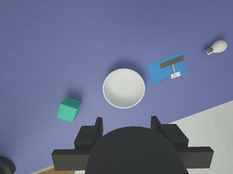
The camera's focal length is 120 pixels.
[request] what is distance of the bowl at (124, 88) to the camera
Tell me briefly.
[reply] Maybe 30.5 centimetres.
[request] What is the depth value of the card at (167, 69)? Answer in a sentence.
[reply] I'd estimate 29.2 centimetres.
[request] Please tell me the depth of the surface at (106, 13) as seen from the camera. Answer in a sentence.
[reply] I'd say 26.0 centimetres.
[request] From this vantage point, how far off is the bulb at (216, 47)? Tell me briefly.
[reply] Somewhere near 25.6 centimetres.
